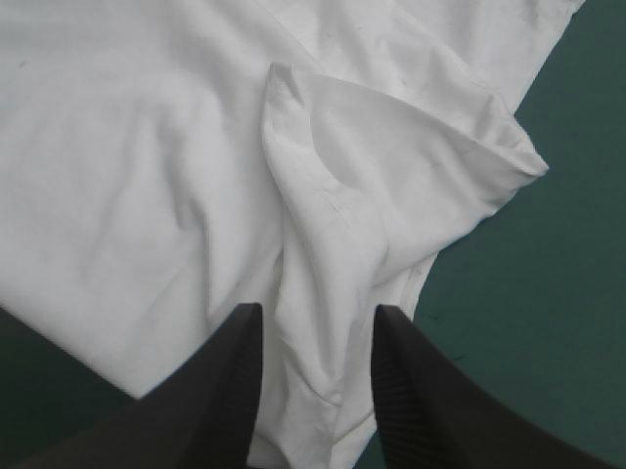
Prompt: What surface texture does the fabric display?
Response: Soft folds and wrinkles

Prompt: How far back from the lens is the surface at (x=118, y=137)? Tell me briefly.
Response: Around 11.2 inches.

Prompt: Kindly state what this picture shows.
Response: The picture shows a rumpled white cloth on a dark green surface, with the two dark fingers of a gripper visible at the bottom.

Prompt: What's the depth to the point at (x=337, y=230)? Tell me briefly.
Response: Looks like 9.3 inches.

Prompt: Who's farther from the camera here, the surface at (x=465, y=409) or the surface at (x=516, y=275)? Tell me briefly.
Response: It's the surface at (x=516, y=275).

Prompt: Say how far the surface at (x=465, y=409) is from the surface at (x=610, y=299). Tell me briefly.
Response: Estimated: 9.2 inches.

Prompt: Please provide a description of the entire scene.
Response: A piece of plain white cloth lies loosely crumpled and folded across a dark green surface. Two dark gripper fingers extend into the view from the bottom edge, positioned over the lower part of the cloth.

